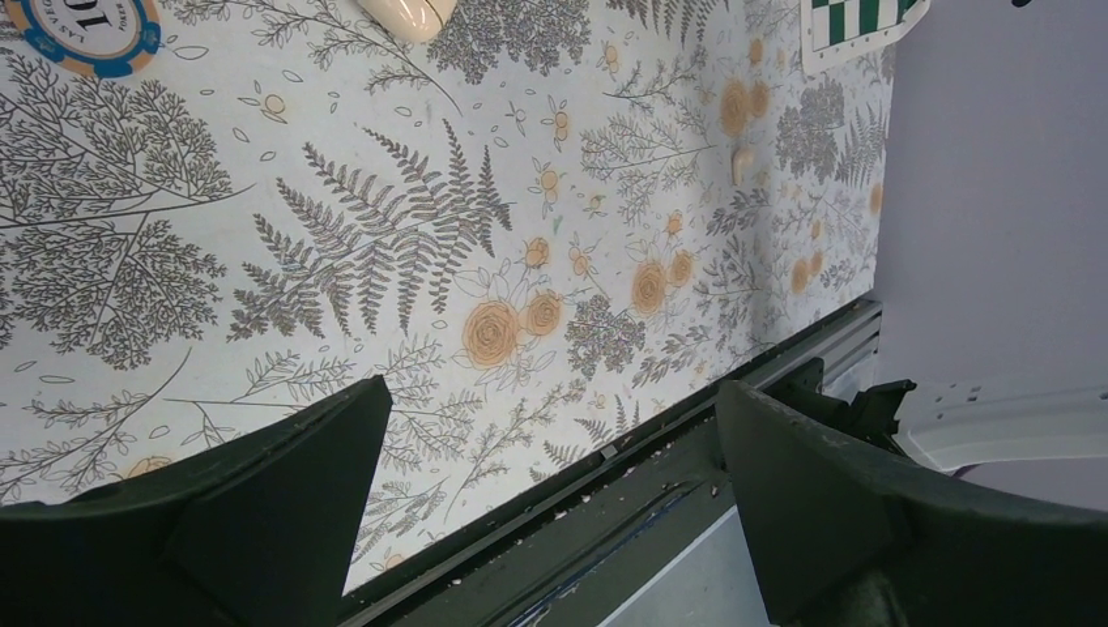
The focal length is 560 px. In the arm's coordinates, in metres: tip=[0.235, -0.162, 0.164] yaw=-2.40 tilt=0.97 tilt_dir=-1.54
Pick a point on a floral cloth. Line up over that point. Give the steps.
Floral cloth: at (324, 208)
Going straight down, the gripper lands at: (323, 311)
Gap right in the image ≈ 0.004 m
Gap up in the image ≈ 0.047 m
Image right, in the arm's axes = (cos(yaw), sin(yaw)) = (cos(-2.40), sin(-2.40)) = (-0.737, -0.675)
Image up, in the arm's axes = (-sin(yaw), cos(yaw)) = (0.675, -0.737)
Move = gap right × image right + gap up × image up = 0.004 × (-0.737, -0.675) + 0.047 × (0.675, -0.737) = (0.029, -0.037) m
New position = tip + move = (0.235, -0.162) + (0.029, -0.037) = (0.264, -0.199) m
Distance to move = √(0.029² + (-0.037)²) = 0.047 m
Lined up before moving (within 0.02 m)? 0.047 ≥ 0.02, so no
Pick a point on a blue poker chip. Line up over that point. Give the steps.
Blue poker chip: at (98, 35)
Going straight down, the gripper lands at: (323, 311)
Gap right in the image ≈ -0.069 m
Gap up in the image ≈ 0.105 m
Image right, in the arm's axes = (cos(yaw), sin(yaw)) = (cos(-2.40), sin(-2.40)) = (-0.737, -0.675)
Image up, in the arm's axes = (-sin(yaw), cos(yaw)) = (0.675, -0.737)
Move = gap right × image right + gap up × image up = -0.069 × (-0.737, -0.675) + 0.105 × (0.675, -0.737) = (0.122, -0.031) m
New position = tip + move = (0.235, -0.162) + (0.122, -0.031) = (0.357, -0.193) m
Distance to move = √(0.122² + (-0.031)²) = 0.126 m
Lined up before moving (within 0.02 m)? 0.126 ≥ 0.02, so no
